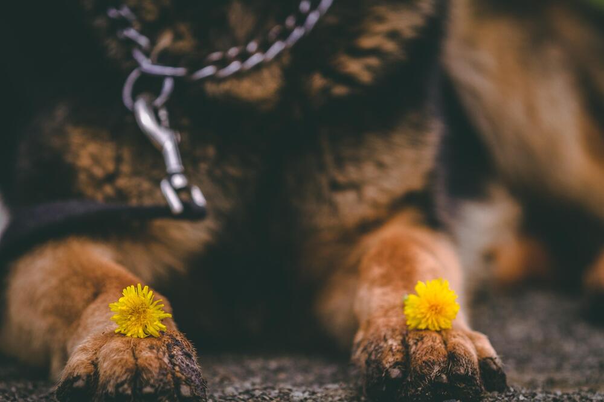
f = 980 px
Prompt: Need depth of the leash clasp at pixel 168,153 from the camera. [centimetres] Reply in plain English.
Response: 61.0 centimetres from the camera.

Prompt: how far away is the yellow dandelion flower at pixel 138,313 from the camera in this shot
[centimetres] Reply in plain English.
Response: The depth is 50.8 centimetres.

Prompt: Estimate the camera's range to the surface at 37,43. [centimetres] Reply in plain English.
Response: Roughly 67.0 centimetres from the viewpoint.

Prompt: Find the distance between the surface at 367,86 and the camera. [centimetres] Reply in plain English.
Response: Approximately 70.1 centimetres.

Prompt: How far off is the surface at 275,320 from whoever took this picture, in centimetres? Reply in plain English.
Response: Somewhere near 72.1 centimetres.

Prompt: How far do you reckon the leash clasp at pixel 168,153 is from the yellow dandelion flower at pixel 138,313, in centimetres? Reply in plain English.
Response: Looks like 13.6 centimetres.

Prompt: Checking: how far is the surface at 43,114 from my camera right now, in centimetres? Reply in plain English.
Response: It's 66.4 centimetres away.

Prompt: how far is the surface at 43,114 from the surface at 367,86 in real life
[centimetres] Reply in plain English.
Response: I'd say 22.7 centimetres.

